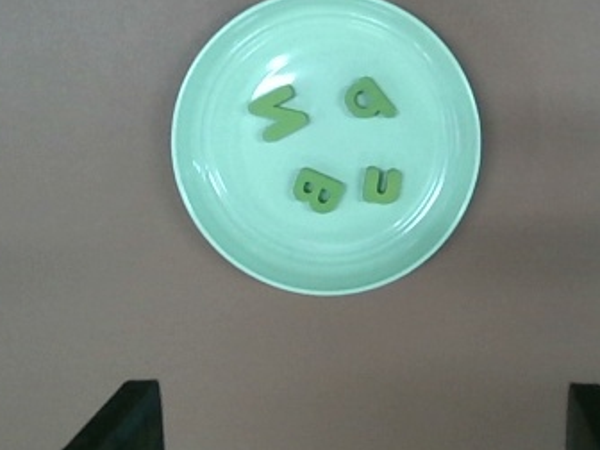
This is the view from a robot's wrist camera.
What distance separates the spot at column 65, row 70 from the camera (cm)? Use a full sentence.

From the lens, the spot at column 65, row 70 is about 47.6 centimeters away.

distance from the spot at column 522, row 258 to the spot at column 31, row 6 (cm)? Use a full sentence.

The distance of the spot at column 522, row 258 from the spot at column 31, row 6 is about 37.2 centimeters.

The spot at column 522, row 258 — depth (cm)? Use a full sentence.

The spot at column 522, row 258 sits 48.2 centimeters from the camera.

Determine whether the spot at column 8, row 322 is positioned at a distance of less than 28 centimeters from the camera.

no

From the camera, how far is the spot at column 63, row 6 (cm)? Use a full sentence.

The range from the camera to the spot at column 63, row 6 is 46.6 centimeters.

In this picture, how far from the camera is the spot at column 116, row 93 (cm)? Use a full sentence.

From the lens, the spot at column 116, row 93 is about 47.7 centimeters away.

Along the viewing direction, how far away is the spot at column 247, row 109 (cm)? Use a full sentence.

Along the camera's viewing axis, the spot at column 247, row 109 is 46.7 centimeters out.

